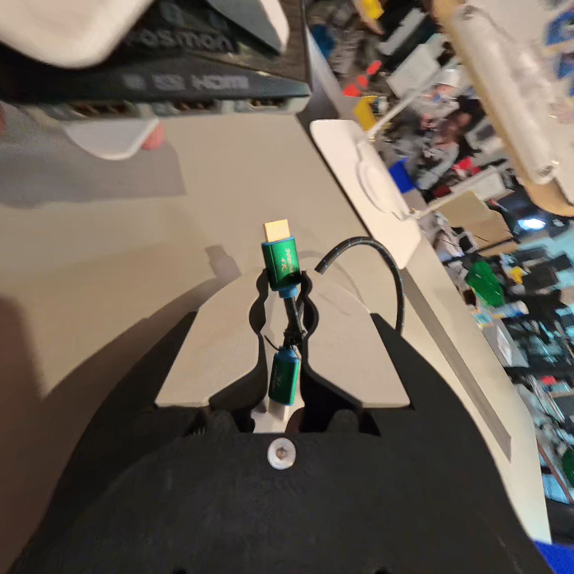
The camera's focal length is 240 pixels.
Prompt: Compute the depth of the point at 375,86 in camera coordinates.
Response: 473.3 centimeters

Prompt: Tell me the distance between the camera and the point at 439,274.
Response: 42.6 centimeters

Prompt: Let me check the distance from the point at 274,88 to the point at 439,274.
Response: 44.0 centimeters

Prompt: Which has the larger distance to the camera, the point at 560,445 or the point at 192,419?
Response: the point at 560,445

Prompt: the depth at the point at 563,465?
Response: 180.8 centimeters

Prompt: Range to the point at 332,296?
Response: 10.4 centimeters

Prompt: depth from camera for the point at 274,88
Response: 8.4 centimeters

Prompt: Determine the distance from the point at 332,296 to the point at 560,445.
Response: 291.4 centimeters

